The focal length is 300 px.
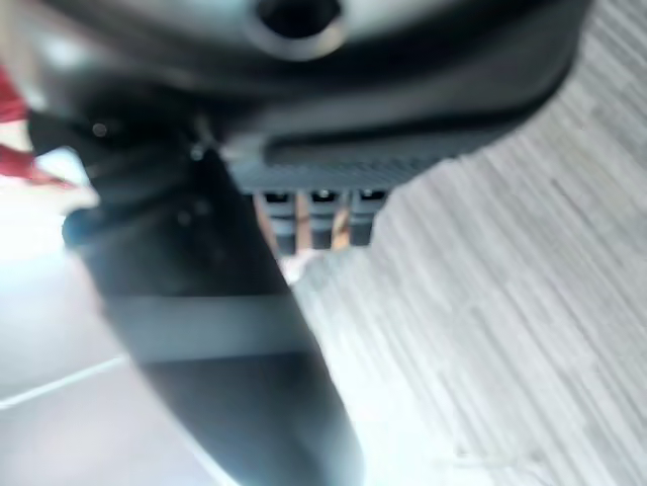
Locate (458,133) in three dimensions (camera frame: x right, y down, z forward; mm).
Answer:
(28, -25, 64)

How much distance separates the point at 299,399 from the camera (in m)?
0.07

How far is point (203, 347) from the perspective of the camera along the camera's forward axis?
61 millimetres

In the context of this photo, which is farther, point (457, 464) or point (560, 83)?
point (457, 464)

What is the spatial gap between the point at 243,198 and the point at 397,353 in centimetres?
106.7

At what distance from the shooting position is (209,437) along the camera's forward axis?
2.51 inches

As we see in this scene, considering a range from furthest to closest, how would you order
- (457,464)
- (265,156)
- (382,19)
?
(457,464) > (265,156) > (382,19)

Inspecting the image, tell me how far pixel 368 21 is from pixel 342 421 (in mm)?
89

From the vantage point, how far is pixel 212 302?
0.06 meters

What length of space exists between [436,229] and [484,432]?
56.7 cm

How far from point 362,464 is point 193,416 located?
82 mm

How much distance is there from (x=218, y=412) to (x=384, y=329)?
1063 mm

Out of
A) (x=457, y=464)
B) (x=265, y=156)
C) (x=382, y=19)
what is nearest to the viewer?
(x=382, y=19)

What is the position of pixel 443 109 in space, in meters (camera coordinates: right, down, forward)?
(0.023, -0.028, 0.059)

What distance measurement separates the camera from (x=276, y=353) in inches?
2.67

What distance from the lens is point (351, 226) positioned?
0.575ft

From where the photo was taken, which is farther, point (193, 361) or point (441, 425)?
point (441, 425)

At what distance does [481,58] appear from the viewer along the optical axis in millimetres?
51

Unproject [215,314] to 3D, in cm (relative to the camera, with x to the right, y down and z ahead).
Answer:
(-2.1, 1.2, 6.1)

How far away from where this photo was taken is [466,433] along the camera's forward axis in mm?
874

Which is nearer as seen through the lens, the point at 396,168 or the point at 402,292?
the point at 396,168

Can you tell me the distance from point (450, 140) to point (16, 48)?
0.08m

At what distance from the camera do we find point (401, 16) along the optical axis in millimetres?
46
